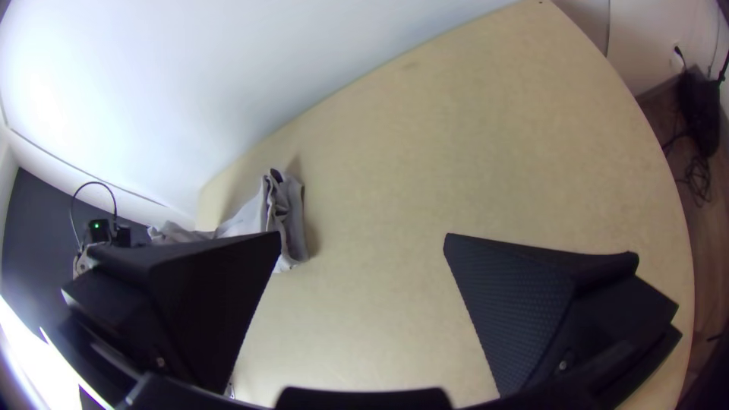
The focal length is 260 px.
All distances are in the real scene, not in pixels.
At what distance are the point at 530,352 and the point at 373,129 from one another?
413 mm

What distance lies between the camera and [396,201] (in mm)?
366

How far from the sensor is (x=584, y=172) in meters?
0.222

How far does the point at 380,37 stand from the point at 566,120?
1.215ft

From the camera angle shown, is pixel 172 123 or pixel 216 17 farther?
pixel 172 123

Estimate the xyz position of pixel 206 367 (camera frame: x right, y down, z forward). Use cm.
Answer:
(-4.6, 5.7, 4.9)

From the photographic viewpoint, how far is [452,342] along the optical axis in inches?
9.80

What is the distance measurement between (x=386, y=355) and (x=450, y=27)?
1.914 feet

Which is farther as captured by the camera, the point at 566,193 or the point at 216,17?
the point at 216,17

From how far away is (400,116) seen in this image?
1.362 feet

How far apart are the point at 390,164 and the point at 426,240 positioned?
5.14 inches

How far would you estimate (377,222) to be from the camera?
37.2 cm

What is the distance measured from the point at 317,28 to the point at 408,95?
218mm

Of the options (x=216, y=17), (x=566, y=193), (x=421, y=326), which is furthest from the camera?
(x=216, y=17)

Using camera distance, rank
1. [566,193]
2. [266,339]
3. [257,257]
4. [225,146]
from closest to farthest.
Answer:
[257,257]
[566,193]
[266,339]
[225,146]

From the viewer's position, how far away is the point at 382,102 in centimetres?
45.1

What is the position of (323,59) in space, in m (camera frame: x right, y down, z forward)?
(-0.083, -0.237, 0.502)

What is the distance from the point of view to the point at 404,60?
0.456 metres

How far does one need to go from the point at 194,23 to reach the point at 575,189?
65.3 centimetres

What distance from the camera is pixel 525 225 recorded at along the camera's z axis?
25.2 cm

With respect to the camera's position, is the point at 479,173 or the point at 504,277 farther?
the point at 479,173

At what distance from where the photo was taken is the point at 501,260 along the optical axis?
66 millimetres

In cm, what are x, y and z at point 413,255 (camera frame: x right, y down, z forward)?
(6.5, 10.6, 32.3)
